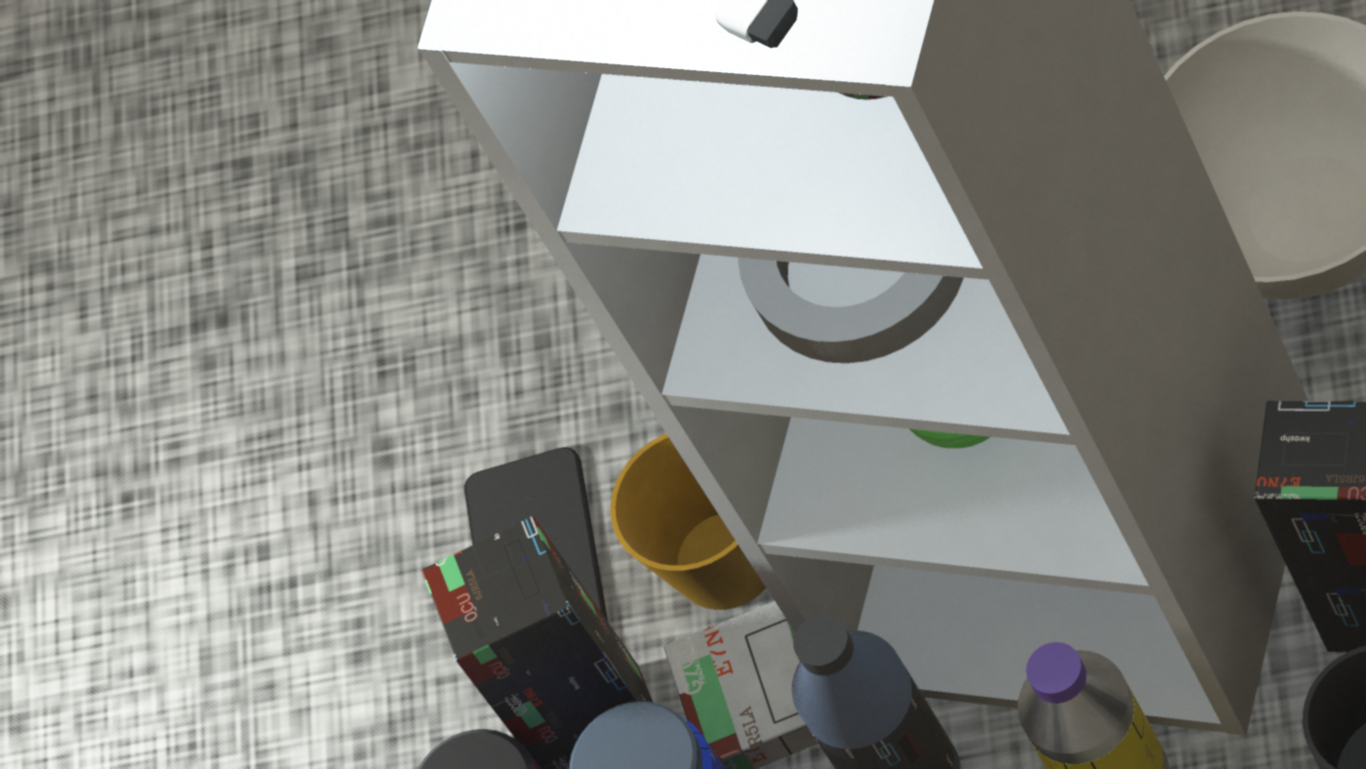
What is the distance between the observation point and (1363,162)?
3520mm

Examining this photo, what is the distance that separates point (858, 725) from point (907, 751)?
53 millimetres

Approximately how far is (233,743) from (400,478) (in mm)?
186

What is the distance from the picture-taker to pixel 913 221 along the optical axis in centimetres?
295.5

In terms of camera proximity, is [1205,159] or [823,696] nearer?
[823,696]

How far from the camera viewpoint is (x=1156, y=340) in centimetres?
316.1

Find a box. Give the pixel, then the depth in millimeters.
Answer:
[742, 688], 3455 millimeters

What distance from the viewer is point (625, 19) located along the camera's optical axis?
9.324 feet

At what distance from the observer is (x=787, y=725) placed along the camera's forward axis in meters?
3.436

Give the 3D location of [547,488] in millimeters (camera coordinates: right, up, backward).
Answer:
(-78, -60, -3576)

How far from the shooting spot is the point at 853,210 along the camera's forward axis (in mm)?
2968

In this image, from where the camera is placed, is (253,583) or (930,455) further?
(253,583)

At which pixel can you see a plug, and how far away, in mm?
(757, 20), 2804 mm

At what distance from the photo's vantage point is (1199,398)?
324.1 cm

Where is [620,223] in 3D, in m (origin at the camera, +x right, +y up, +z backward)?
(-0.031, 0.078, -3.004)

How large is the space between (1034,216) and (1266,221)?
0.588 meters

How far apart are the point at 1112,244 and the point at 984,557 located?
253mm

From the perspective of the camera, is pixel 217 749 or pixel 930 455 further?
pixel 217 749

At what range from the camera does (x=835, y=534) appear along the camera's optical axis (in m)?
3.297
